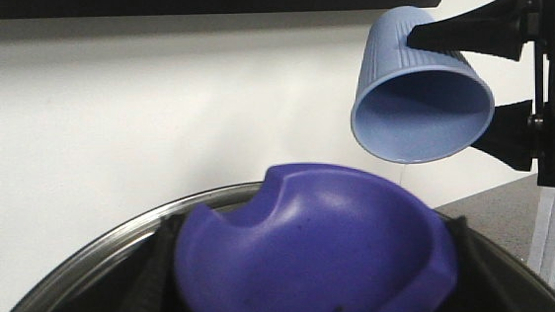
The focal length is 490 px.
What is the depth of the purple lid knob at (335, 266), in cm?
9.1
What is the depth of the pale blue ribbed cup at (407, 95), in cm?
33.7
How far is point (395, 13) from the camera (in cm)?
36.8
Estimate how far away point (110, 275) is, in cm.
8.0
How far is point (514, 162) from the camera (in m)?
0.311
